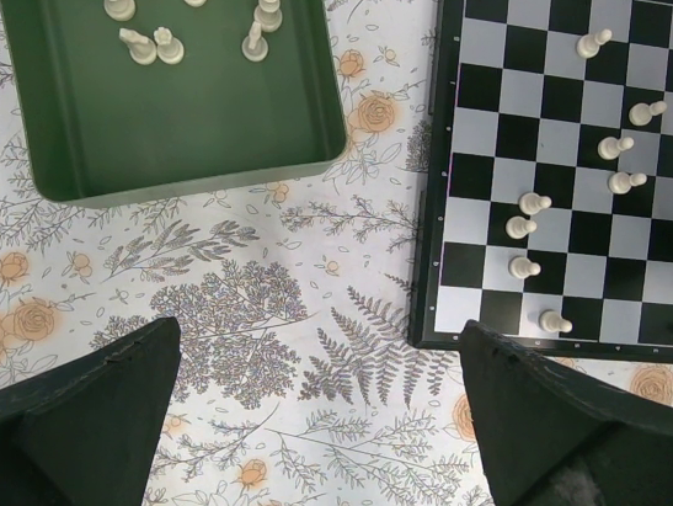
Which is nearer to the camera, would you say: the surface at (533,362) or the surface at (138,11)?
(A) the surface at (533,362)
(B) the surface at (138,11)
Answer: (A) the surface at (533,362)
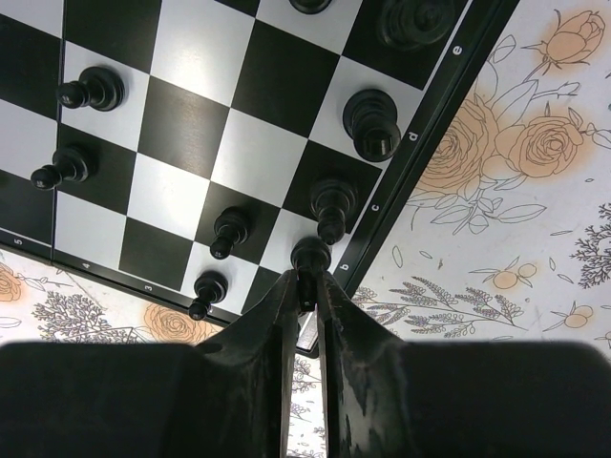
Which is nearer to the camera, would you say: the surface at (252,256) or the surface at (395,156)?
(A) the surface at (252,256)
(B) the surface at (395,156)
Answer: (B) the surface at (395,156)
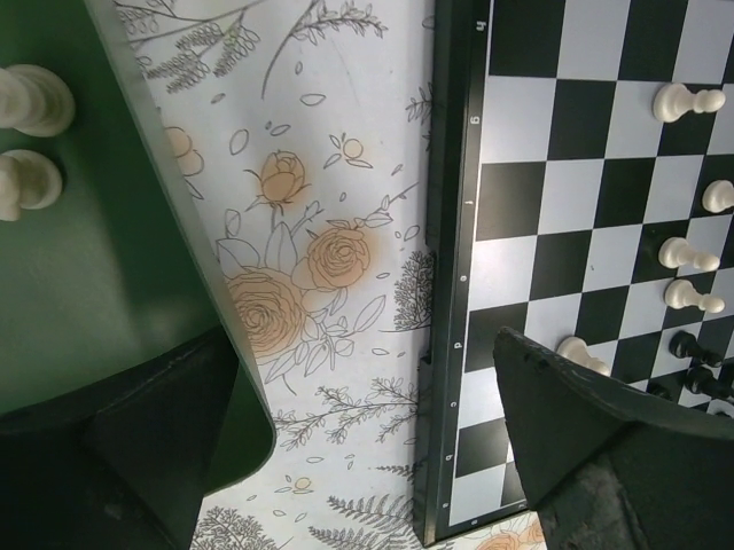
Which is nearer to the camera, would you say: the surface at (692,88) or the surface at (181,400)?
(A) the surface at (181,400)
(B) the surface at (692,88)
Answer: (A) the surface at (181,400)
